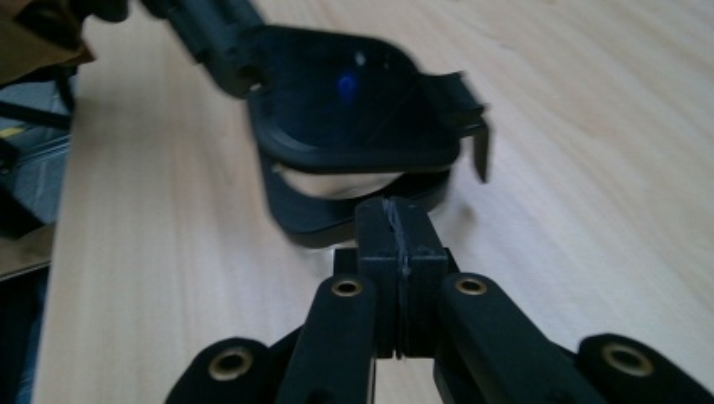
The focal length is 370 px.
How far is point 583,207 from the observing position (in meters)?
0.208

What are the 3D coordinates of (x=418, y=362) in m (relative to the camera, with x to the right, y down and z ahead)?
(0.030, 0.079, 0.178)

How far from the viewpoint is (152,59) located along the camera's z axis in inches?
13.54

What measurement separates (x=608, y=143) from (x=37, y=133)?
1.762 metres

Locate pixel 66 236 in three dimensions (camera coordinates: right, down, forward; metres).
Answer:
(-0.199, 0.024, 0.249)

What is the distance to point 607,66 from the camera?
0.262 meters

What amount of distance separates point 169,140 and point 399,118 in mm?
217

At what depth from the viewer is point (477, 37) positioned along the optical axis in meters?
0.297

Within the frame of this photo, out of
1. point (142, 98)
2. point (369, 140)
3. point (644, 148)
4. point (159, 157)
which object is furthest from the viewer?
point (142, 98)

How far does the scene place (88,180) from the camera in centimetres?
27.3

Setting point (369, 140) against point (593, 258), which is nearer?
point (369, 140)

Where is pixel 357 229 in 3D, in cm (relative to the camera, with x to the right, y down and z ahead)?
(0.0, 0.7, 9.0)

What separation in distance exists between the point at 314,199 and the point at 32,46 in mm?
218

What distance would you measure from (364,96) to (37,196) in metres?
1.479

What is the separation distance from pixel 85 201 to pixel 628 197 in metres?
0.357

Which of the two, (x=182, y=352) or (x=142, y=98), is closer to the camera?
(x=182, y=352)

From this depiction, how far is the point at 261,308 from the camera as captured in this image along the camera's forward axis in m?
0.203

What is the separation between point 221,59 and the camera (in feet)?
0.451

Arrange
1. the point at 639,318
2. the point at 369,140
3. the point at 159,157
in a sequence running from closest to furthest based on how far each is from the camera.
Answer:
the point at 369,140 → the point at 639,318 → the point at 159,157

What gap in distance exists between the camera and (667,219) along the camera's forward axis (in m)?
0.198

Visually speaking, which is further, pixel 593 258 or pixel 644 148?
pixel 644 148

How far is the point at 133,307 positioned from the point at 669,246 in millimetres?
298

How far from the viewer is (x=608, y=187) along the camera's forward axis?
8.35 inches
